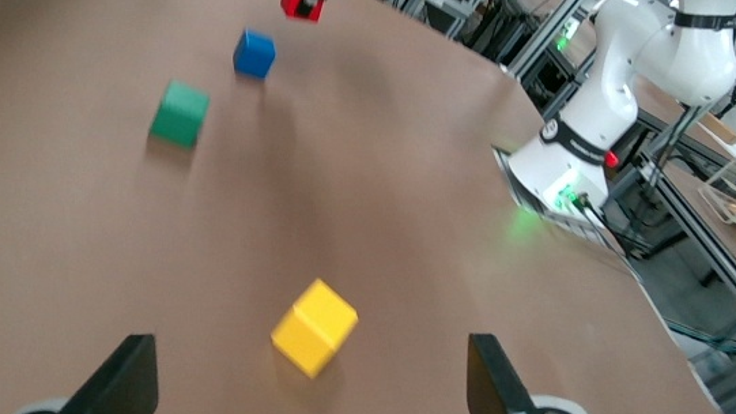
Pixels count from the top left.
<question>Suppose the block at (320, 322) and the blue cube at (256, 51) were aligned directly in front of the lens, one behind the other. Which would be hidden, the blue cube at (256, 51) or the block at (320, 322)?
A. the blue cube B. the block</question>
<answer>A</answer>
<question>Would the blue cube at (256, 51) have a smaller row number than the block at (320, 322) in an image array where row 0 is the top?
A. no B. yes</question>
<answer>B</answer>
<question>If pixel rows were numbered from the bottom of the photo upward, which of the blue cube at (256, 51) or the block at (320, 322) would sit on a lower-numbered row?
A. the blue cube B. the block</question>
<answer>B</answer>
